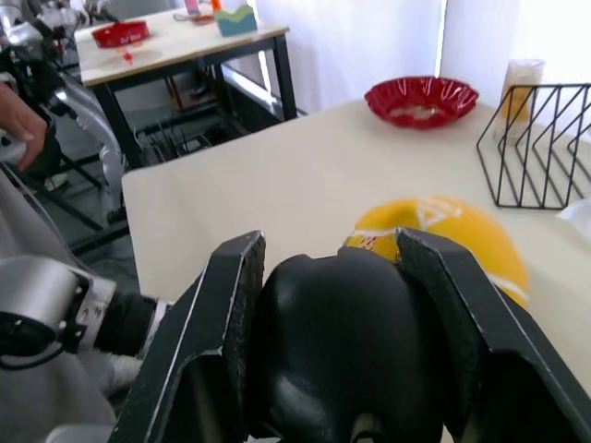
The point at 384,89 lies at roughly 33.2 in from the camera.
The picture puts the point at 339,375 at a depth of 2.5 in.
The distance separating the point at 365,124 and the point at 384,89 is roughly 4.4 in.
From the camera, the point at 365,124 is more distant than the point at 211,263 by 29.0 in.
The point at 38,328 has a depth from the camera of 12.2 in.
In camera coordinates, the point at 342,292 has a depth of 2.8 in.
